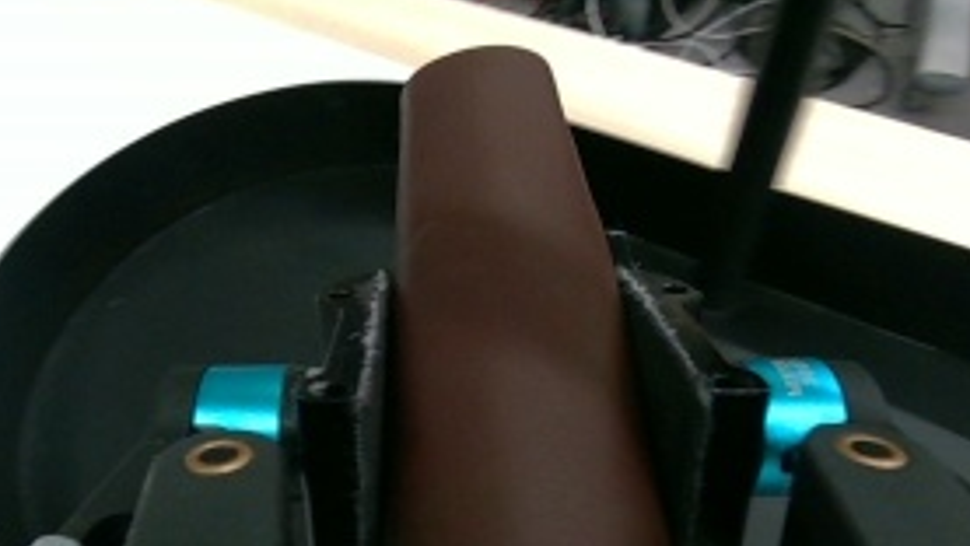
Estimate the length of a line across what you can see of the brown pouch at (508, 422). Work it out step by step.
Physical size ≈ 2.8 cm
Edge pixels: (395, 424), (634, 420)
Size in the image = √((634 − 395)² + (424 − 420)²) = 239 px
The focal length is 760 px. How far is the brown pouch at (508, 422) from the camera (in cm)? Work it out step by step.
Distance = focal length × physical size / size in the image = 760 × 2.8 / 239 = 8.9 cm
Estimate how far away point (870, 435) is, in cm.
7.7
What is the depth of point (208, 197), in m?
0.22
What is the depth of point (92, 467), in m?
0.18
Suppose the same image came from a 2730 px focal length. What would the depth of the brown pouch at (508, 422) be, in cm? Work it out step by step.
Distance = focal length × physical size / size in the image = 2730 × 2.8 / 239 = 32.0 cm
